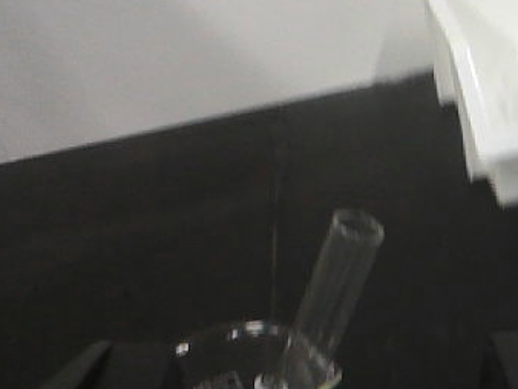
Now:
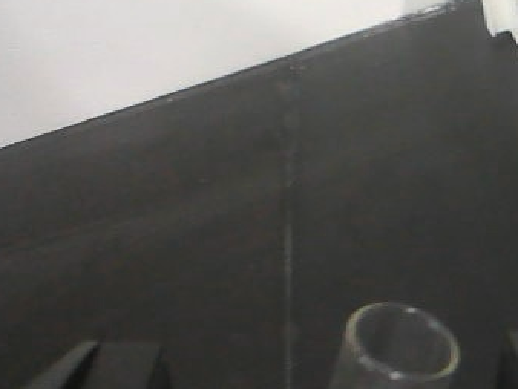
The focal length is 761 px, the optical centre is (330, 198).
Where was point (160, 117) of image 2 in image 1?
[169, 142]
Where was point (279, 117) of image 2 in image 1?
[270, 149]
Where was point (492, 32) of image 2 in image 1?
[441, 102]
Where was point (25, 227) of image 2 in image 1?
[54, 219]
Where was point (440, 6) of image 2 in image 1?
[403, 78]
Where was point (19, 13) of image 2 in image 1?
[64, 47]
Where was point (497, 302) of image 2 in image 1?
[425, 286]
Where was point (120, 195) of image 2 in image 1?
[136, 200]
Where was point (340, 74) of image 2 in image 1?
[321, 120]
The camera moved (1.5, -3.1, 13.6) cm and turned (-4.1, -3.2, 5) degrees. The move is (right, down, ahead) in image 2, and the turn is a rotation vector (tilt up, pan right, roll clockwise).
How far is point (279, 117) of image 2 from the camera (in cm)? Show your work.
Match in image 1: (270, 149)
Lens distortion: small
Without the rotation = (270, 149) rotated by (4.1, 3.2, -5) degrees = (306, 98)
Disparity in x = 306 - 279 = 27 px
Pixels from centre = 306 - 330 = -24 px
Depth = (focal length × move right - pixels from centre × move ahead) / disparity = (761 × 1.5 - (-24) × 13.6) / 27 = (1141.5 - (-326.4)) / 27 = 1467.9 / 27 = 54.4 cm
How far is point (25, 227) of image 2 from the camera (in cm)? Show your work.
Match in image 1: (54, 219)
Lens distortion: small
Without the rotation = (54, 219) rotated by (4.1, 3.2, -5) degrees = (102, 186)
Disparity in x = 102 - 25 = 77 px
Pixels from centre = 102 - 330 = -228 px
Depth = (focal length × move right - pixels from centre × move ahead) / disparity = (761 × 1.5 - (-228) × 13.6) / 77 = (1141.5 - (-3100.8)) / 77 = 4242.3 / 77 = 55.1 cm
